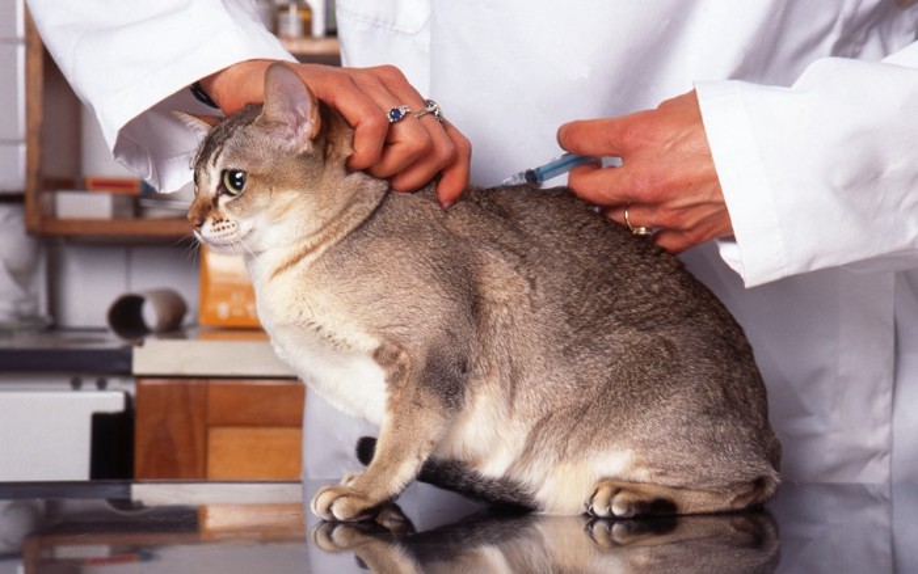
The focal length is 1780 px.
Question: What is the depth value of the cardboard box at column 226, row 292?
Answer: 2112 millimetres

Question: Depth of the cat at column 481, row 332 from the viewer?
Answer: 1084 millimetres

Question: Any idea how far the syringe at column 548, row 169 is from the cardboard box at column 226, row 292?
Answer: 999 millimetres

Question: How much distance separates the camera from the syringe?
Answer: 1175 millimetres

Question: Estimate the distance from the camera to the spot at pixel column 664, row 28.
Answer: 1196 millimetres

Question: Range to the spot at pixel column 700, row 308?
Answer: 1123 millimetres

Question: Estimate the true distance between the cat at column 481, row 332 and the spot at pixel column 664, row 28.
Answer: 262 millimetres

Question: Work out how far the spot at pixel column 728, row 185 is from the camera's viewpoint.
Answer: 1033 millimetres

